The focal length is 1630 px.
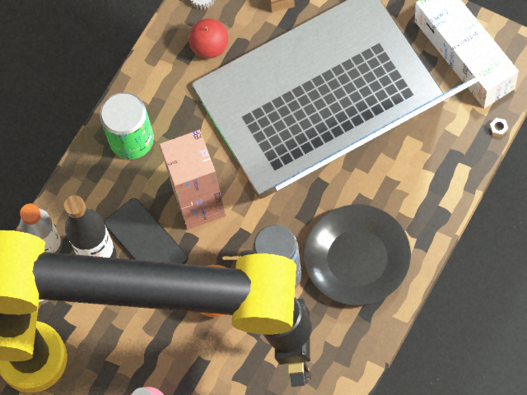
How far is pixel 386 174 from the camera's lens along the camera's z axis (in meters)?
2.646

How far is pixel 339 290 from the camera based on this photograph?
8.422ft

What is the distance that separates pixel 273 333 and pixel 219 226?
1.357 feet

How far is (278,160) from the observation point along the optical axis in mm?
2653

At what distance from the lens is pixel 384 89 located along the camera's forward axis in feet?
8.821

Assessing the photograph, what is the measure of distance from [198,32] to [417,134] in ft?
1.301

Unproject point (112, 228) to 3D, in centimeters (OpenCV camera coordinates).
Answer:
(-24.4, 5.0, 263.2)

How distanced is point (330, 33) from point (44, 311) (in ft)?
2.174

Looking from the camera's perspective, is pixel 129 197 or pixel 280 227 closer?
pixel 280 227

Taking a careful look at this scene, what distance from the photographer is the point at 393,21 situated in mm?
2732

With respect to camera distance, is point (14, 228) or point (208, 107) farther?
point (14, 228)

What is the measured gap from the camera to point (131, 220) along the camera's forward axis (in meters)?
2.636

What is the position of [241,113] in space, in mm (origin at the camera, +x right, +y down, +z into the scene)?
(-36, -139, 2688)

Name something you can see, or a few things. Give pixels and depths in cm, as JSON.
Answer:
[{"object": "laptop", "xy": [318, 93], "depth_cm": 269.2}]

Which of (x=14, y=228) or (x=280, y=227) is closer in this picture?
(x=280, y=227)

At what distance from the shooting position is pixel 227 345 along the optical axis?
2558 millimetres

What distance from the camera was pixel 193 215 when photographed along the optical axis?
2584 mm

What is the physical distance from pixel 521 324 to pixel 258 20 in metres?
0.899
